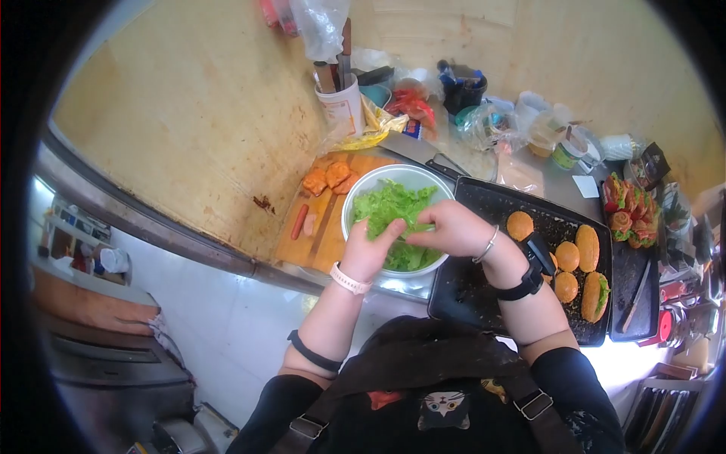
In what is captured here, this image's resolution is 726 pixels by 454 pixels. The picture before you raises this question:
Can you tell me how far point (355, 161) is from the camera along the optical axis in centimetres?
68.0

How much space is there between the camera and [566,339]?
0.740 feet

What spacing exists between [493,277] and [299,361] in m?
0.319

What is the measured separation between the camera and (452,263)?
0.569 meters

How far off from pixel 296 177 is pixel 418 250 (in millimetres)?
423

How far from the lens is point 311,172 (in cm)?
67.8

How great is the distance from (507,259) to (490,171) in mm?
452

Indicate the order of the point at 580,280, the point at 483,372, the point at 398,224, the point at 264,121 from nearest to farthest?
the point at 483,372, the point at 398,224, the point at 264,121, the point at 580,280

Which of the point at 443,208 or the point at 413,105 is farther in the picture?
the point at 413,105

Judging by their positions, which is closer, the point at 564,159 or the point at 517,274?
the point at 517,274

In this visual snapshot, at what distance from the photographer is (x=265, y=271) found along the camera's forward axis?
607mm

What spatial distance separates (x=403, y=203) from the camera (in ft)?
1.778

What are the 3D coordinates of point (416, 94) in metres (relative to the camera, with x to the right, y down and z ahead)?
(0.109, -0.486, 0.675)

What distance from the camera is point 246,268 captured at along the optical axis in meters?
0.511

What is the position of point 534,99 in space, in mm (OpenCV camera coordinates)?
(578, -534, 637)

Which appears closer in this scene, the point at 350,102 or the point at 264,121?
the point at 264,121

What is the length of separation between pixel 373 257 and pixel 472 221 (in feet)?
0.461

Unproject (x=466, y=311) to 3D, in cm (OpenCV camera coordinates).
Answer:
(20.4, 18.1, 52.9)

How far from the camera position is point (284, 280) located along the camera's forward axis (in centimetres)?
70.1

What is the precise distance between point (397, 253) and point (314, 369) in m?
0.275

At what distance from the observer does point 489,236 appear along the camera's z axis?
0.884 feet

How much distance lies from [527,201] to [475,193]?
181 mm

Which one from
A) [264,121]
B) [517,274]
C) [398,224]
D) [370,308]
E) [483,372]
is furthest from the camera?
[370,308]
